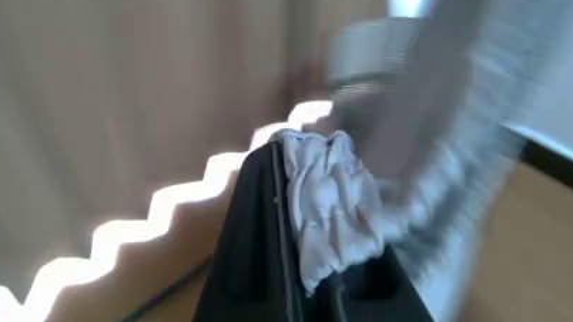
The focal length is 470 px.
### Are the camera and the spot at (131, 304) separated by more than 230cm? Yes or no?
No.

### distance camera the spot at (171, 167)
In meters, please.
1.122m.

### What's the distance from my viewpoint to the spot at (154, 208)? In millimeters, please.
1150mm.

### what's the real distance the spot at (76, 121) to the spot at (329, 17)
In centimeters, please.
72.0cm.

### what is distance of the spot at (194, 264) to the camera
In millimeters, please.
1116mm.

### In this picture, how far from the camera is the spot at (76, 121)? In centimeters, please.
87.7cm.

